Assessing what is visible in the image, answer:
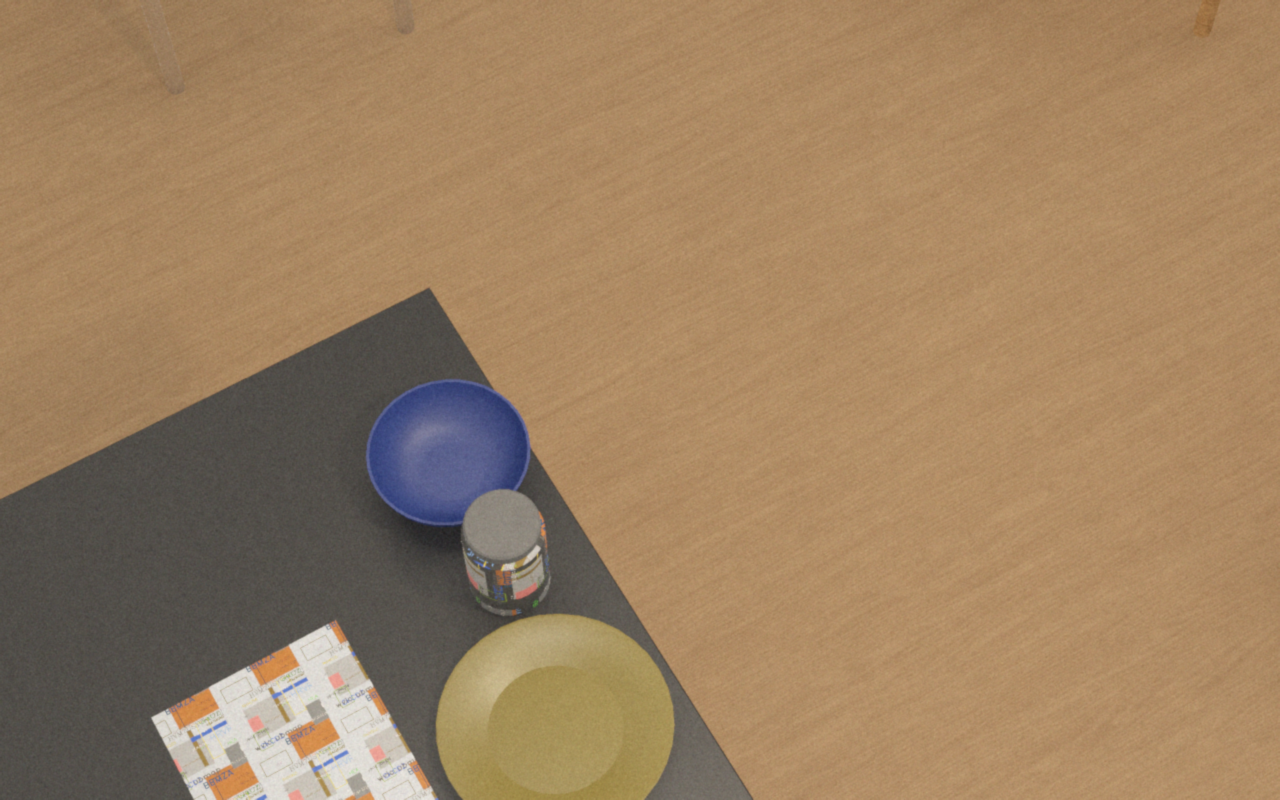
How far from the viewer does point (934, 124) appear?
3.805 meters

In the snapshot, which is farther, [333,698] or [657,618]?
[657,618]

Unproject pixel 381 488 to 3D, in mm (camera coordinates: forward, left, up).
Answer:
(2539, 272, -93)

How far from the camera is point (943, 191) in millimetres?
3745

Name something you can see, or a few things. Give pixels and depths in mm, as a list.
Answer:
- jar [505,552]: 2391 mm
- bowl [446,450]: 2597 mm

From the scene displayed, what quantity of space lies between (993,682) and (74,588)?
1.375 metres

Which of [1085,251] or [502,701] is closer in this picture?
[502,701]

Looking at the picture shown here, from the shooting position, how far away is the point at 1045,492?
3494mm

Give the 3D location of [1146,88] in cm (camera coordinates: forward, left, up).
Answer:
(383.2, -80.3, 49.4)

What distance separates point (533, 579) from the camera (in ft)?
8.038

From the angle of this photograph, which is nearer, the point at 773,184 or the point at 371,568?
the point at 371,568

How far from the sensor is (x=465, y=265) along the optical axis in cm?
369.2

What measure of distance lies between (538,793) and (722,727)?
3.098 ft

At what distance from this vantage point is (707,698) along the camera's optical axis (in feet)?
10.989

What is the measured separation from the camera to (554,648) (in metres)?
2.480

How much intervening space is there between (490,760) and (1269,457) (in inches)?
60.99

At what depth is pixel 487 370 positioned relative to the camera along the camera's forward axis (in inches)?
141.87

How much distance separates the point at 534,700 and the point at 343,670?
0.657 ft
